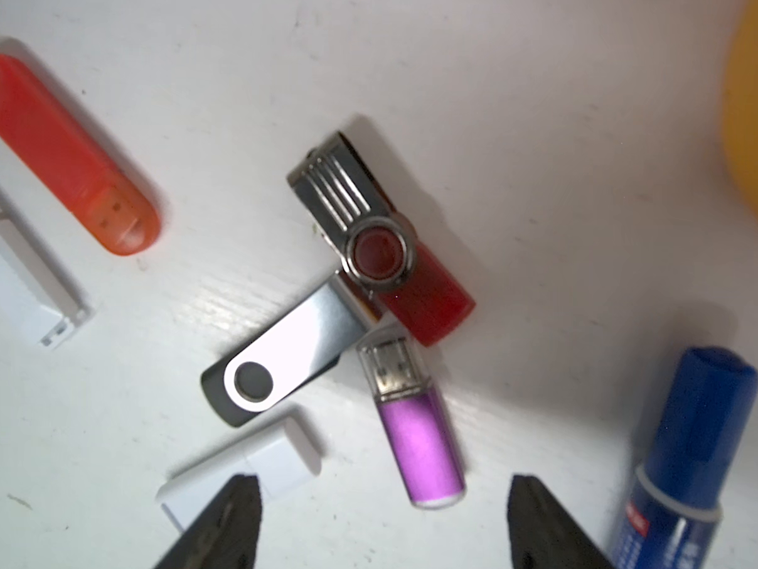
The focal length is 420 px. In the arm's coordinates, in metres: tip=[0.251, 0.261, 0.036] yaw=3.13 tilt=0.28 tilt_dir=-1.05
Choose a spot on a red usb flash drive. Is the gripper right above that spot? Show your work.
Red usb flash drive: at (10, 97)
Going straight down, the gripper lands at: (386, 432)
Error right in the picture ≈ -0.105 m
Error up in the picture ≈ 0.086 m
Picture right, in the arm's axes = (cos(yaw), sin(yaw)) = (cos(3.13), sin(3.13)) = (-1.000, 0.012)
Picture up, in the arm's axes = (-sin(yaw), cos(yaw)) = (-0.012, -1.000)
Move = error right × picture right + error up × picture up = -0.105 × (-1.000, 0.012) + 0.086 × (-0.012, -1.000) = (0.104, -0.087) m
Target = tip + move = (0.251, 0.261) + (0.104, -0.087) = (0.355, 0.174) m
Length of the move = √(0.104² + (-0.087)²) = 0.136 m
Lined up (within 0.02 m)? 0.136 ≥ 0.02, so no
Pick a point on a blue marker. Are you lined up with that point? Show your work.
Blue marker: at (671, 513)
Going straight down, the gripper lands at: (386, 432)
Error right in the picture ≈ 0.072 m
Error up in the picture ≈ -0.009 m
Picture right, in the arm's axes = (cos(yaw), sin(yaw)) = (cos(3.13), sin(3.13)) = (-1.000, 0.012)
Picture up, in the arm's axes = (-sin(yaw), cos(yaw)) = (-0.012, -1.000)
Move = error right × picture right + error up × picture up = 0.072 × (-1.000, 0.012) + (-0.009) × (-0.012, -1.000) = (-0.072, 0.010) m
Target = tip + move = (0.251, 0.261) + (-0.072, 0.010) = (0.179, 0.271) m
Length of the move = √((-0.072)² + 0.010²) = 0.073 m
Lined up (within 0.02 m)? 0.073 ≥ 0.02, so no
